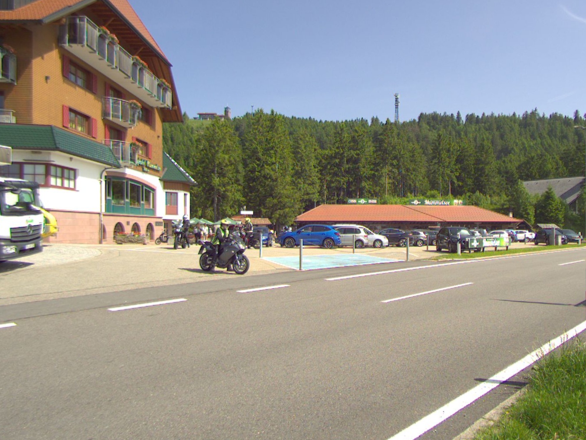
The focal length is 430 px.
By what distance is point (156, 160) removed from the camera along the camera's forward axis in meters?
41.4

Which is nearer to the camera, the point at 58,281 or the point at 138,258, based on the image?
the point at 58,281

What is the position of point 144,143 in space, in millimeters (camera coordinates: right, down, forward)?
(-13004, -6486, 39063)

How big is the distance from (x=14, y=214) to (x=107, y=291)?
5330 millimetres

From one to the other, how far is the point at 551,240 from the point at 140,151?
34.5 meters

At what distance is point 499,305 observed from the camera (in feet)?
24.4

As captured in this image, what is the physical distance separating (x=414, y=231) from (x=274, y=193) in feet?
113

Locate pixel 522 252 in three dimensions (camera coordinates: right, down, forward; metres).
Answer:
(11.84, 1.60, 21.41)

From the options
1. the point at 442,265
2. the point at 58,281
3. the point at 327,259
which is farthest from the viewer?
the point at 327,259

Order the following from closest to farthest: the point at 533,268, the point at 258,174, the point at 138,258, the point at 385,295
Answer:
the point at 385,295 → the point at 533,268 → the point at 138,258 → the point at 258,174

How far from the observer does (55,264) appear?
44.8 ft

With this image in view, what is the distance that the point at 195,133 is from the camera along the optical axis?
70.4m

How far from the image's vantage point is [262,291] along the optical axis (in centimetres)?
972

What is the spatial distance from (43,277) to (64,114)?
61.7 feet

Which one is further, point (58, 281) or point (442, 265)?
point (442, 265)

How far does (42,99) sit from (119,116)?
7486 millimetres

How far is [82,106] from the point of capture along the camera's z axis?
95.8 feet

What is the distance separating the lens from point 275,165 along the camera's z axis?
71.1m

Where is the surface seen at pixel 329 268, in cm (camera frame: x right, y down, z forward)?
(121, 151, 1389)

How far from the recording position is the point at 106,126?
32.1 meters

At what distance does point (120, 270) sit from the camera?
1300cm

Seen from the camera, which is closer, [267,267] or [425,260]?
[267,267]

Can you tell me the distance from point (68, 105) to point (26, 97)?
159 inches
